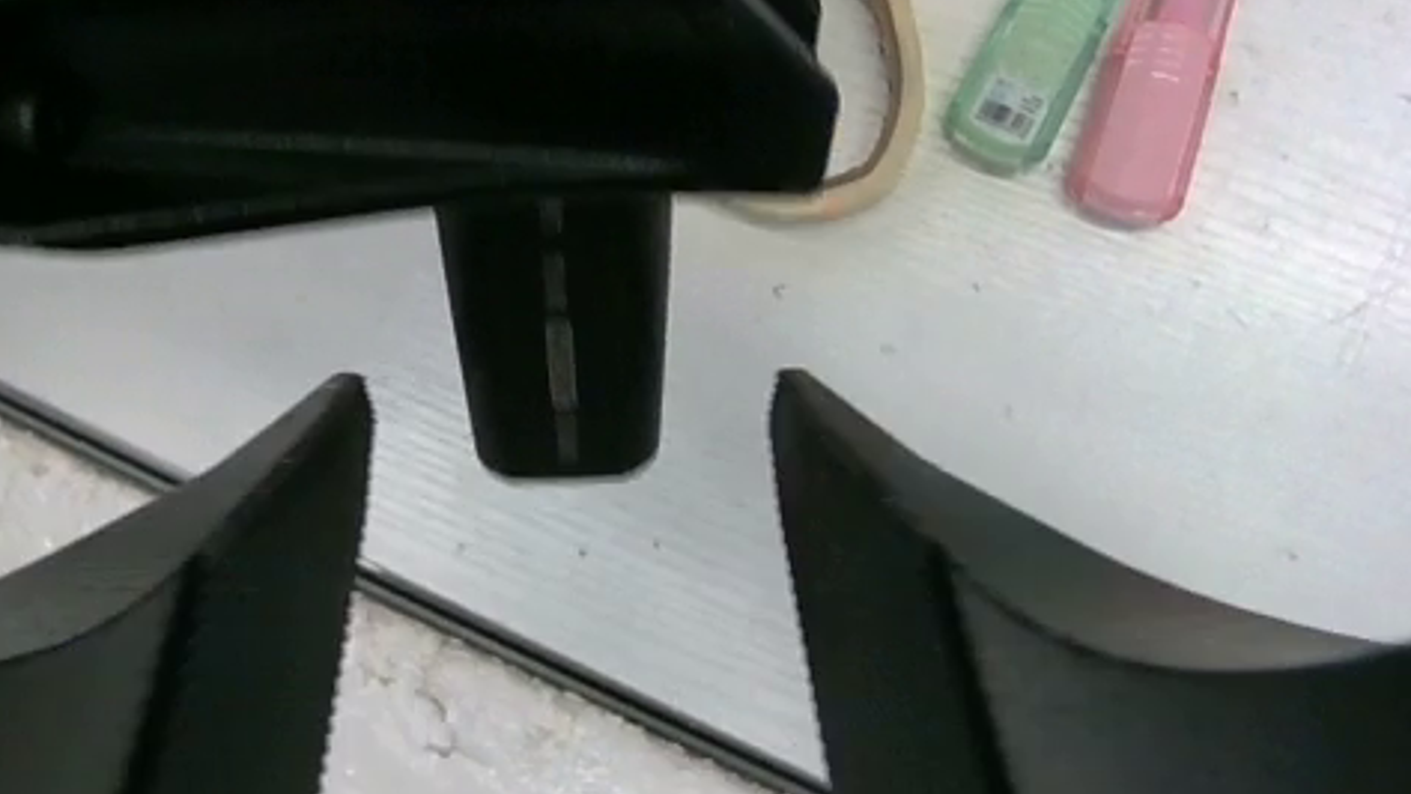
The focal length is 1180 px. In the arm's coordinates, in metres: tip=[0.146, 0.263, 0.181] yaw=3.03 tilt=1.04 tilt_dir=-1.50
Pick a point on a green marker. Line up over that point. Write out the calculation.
Green marker: pixel (1018, 88)
Going straight down, the gripper lands at: (570, 380)
Offset right in the image ~ 0.067 m
Offset up in the image ~ 0.075 m
Image right, in the arm's axes = (cos(yaw), sin(yaw)) = (cos(3.03), sin(3.03)) = (-0.994, 0.111)
Image up, in the arm's axes = (-sin(yaw), cos(yaw)) = (-0.111, -0.994)
Move = offset right * image right + offset up * image up = 0.067 * (-0.994, 0.111) + 0.075 * (-0.111, -0.994) = (-0.075, -0.067) m
Goal = tip + move = (0.146, 0.263) + (-0.075, -0.067) = (0.071, 0.196) m
Distance to move = sqrt((-0.075)**2 + (-0.067)**2) = 0.101 m
Lined up already (within 0.02 m)? 0.101 >= 0.02, so no
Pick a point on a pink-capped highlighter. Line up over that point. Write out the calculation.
Pink-capped highlighter: pixel (1132, 168)
Going straight down, the gripper lands at: (570, 380)
Offset right in the image ~ 0.093 m
Offset up in the image ~ 0.053 m
Image right, in the arm's axes = (cos(yaw), sin(yaw)) = (cos(3.03), sin(3.03)) = (-0.994, 0.111)
Image up, in the arm's axes = (-sin(yaw), cos(yaw)) = (-0.111, -0.994)
Move = offset right * image right + offset up * image up = 0.093 * (-0.994, 0.111) + 0.053 * (-0.111, -0.994) = (-0.098, -0.042) m
Goal = tip + move = (0.146, 0.263) + (-0.098, -0.042) = (0.048, 0.221) m
Distance to move = sqrt((-0.098)**2 + (-0.042)**2) = 0.107 m
Lined up already (within 0.02 m)? 0.107 >= 0.02, so no
